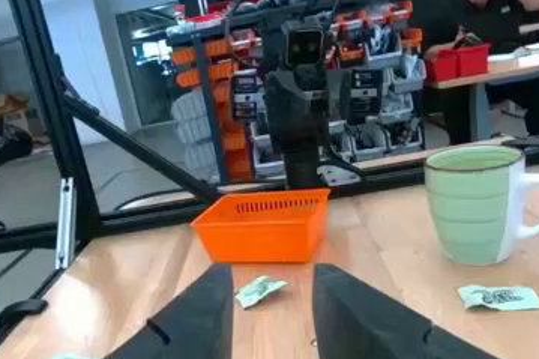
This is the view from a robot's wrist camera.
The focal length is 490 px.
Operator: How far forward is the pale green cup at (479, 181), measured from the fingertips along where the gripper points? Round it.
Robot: Around 32 cm.
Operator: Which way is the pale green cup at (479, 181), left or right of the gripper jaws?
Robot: Right.
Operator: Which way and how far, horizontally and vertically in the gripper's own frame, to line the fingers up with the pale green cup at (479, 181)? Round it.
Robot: Right: 22 cm, down: 8 cm.
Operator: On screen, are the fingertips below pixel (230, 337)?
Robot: No.
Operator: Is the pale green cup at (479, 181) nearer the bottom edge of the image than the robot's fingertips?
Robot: No.
